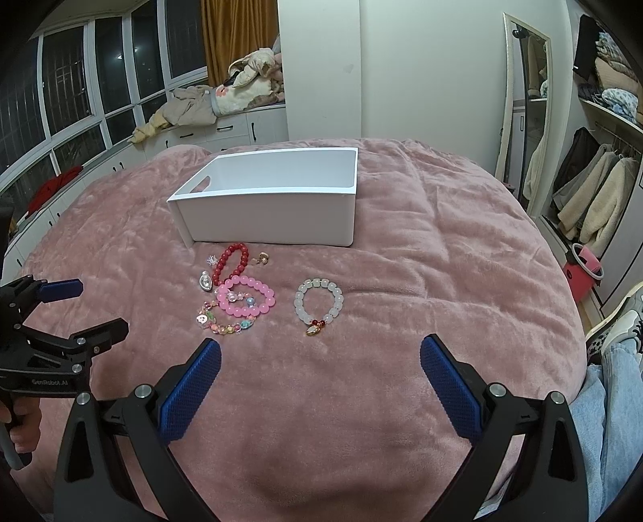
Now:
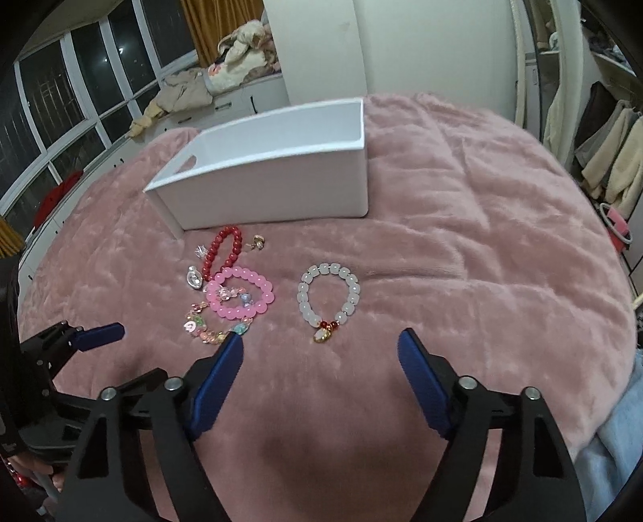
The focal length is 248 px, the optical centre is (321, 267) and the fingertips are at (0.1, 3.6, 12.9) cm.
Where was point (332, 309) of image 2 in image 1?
[321, 313]
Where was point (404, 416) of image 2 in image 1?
[375, 387]
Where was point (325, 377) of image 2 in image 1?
[315, 359]
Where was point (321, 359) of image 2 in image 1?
[312, 346]
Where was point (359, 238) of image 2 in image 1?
[345, 262]
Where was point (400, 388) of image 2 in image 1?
[371, 368]
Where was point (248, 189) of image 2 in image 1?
[260, 214]
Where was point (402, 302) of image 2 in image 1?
[375, 310]
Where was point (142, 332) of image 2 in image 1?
[155, 322]
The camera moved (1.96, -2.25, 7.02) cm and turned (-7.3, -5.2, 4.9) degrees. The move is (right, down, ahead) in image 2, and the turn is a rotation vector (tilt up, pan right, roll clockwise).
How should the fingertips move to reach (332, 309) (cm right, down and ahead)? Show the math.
In image 1: (321, 313)
Lens distortion: small
Without the rotation = (321, 313) rotated by (7.3, 5.2, -4.9) degrees = (346, 280)
Shift in y = 280 − 309 = -29 px
Pixels from centre = 280 − 267 = 13 px
Depth = (focal length × move down − pixels from centre × move ahead) / shift = (248 × (-2.25) − 13 × 7.02) / (-29) = (-558 − 91.26) / (-29) = -649.26 / (-29) = 22.4 cm
Right of the camera = (x − centre x) × depth / focal length = (332 − 321) × 22.4 / 248 = 1.0 cm
Down from the camera = (y − centre y) × depth / focal length = (309 − 267) × 22.4 / 248 = 3.8 cm
From the fingertips = (right, down, depth) − fingertips = (1.0, 3.8, 22.4) − (0.1, 3.6, 12.9) = (0.9, 0.2, 9.5) cm
Between the fingers? no
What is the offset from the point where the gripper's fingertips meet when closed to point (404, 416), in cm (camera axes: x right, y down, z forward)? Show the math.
In image 1: (375, 387)
Lens distortion: too large to triangulate
Depth by eye ≈ 13.9 cm
Right of the camera ≈ 5.7 cm
Down from the camera ≈ 10.1 cm
From the fingertips = (right, down, depth) − fingertips = (5.7, 10.1, 13.9) − (0.1, 3.6, 12.9) = (5.6, 6.5, 1.0) cm
Between the fingers? no
